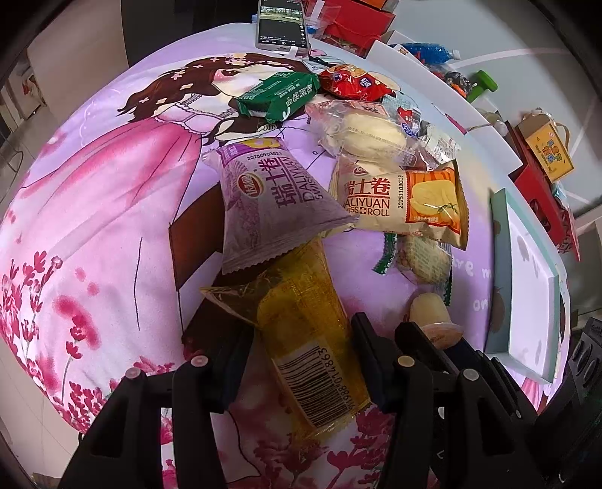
### How far does the camera sit from pixel (x=349, y=179)? Reply in plain English.
Approximately 145 millimeters.

### Depth-wise, which is further back, pixel (x=397, y=241) or pixel (x=319, y=275)? Reply in plain English.
The farther one is pixel (x=397, y=241).

### Distance of the yellow packet @ (x=305, y=324) from camera < 69 millimeters? Yes or no?
No

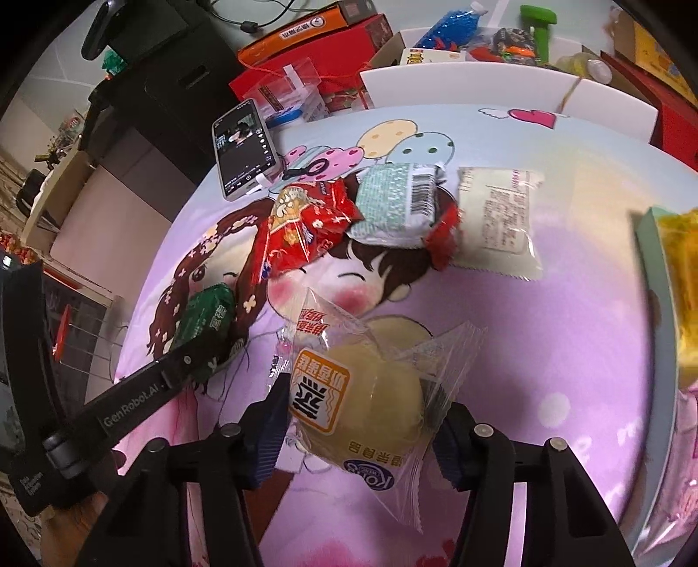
### How far does the camera sit from the phone @ (x=244, y=148)? Reply in plain English.
Approximately 270 millimeters.

### Depth-wise, which is further back, the small red packet @ (x=445, y=236) or pixel (x=494, y=456)? Reply in plain English.
The farther one is the small red packet @ (x=445, y=236).

### Distance of the pale green barcoded packet @ (x=397, y=201) from camera < 300 millimeters? Yes or no?
Yes

